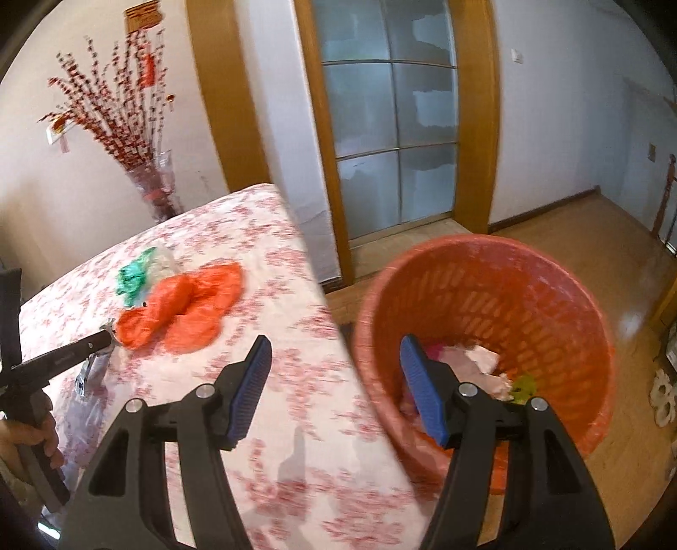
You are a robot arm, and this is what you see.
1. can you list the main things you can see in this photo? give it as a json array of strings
["table", "tablecloth", "plastic bags", "basket", "vase", "red branches", "door", "gripper", "hand"]
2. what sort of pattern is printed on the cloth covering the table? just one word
floral
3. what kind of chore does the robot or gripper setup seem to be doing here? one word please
tidying
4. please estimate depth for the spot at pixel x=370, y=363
about 18.9 centimetres
